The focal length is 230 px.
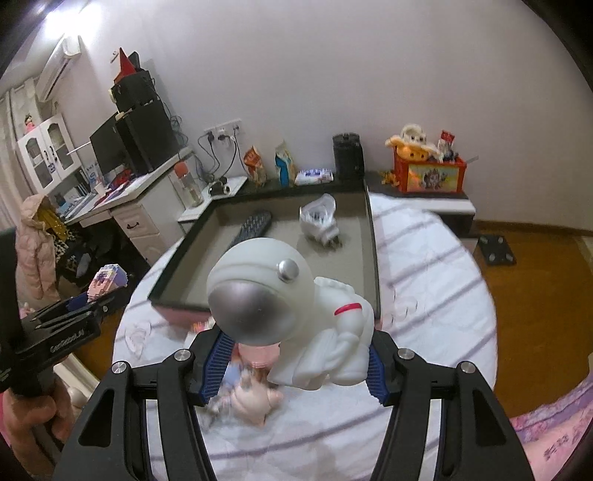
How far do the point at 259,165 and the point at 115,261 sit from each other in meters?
1.287

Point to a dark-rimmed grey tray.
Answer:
(369, 241)

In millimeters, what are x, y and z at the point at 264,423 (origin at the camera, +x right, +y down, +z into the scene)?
(-27, 163, 175)

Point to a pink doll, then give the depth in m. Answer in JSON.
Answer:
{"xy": [256, 396], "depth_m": 0.173}

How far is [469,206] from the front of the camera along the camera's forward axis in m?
0.763

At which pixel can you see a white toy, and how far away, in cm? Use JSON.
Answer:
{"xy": [321, 218], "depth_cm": 31.2}

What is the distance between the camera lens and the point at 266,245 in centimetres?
8.6

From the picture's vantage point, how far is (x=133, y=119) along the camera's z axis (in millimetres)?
781

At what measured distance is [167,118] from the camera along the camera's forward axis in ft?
3.273

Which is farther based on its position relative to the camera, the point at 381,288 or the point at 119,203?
the point at 119,203

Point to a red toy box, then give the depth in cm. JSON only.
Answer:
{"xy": [430, 174], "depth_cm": 81.3}

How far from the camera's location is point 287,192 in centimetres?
38.0

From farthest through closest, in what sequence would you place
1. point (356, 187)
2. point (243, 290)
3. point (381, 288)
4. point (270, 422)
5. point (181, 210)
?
point (181, 210), point (356, 187), point (381, 288), point (270, 422), point (243, 290)

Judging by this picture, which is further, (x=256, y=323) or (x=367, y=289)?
(x=367, y=289)

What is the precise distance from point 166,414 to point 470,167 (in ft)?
4.724

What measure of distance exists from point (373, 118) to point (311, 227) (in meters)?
0.938

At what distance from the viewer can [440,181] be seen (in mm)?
821

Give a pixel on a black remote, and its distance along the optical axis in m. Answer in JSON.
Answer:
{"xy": [252, 224], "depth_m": 0.377}

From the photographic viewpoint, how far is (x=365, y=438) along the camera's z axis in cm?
14.5

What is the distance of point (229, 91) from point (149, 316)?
114.3 centimetres

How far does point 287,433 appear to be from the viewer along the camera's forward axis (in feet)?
0.536

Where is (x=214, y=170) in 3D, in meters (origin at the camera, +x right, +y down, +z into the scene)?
(-0.485, -0.518, 1.290)
